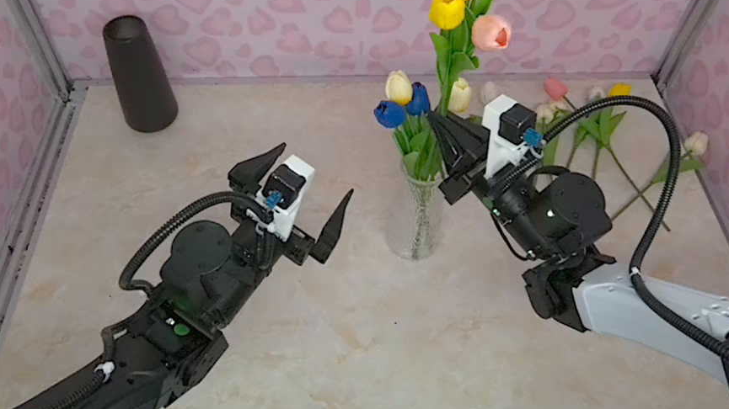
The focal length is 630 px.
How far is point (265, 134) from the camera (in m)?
1.152
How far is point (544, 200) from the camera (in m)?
0.639
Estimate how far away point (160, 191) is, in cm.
106.3
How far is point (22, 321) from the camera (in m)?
0.931
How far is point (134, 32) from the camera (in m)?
1.039
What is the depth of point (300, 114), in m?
1.174
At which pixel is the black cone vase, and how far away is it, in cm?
(150, 104), 111.9 cm
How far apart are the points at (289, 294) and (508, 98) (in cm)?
46.9
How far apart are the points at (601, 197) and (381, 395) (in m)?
0.422
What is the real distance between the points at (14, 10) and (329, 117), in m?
0.576
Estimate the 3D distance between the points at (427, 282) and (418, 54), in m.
0.459
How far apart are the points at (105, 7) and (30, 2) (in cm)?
12.3
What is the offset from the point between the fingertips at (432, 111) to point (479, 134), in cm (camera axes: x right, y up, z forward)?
4.7, -2.8, -4.0
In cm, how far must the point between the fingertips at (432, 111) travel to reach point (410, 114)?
6.9
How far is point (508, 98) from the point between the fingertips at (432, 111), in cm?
11.7
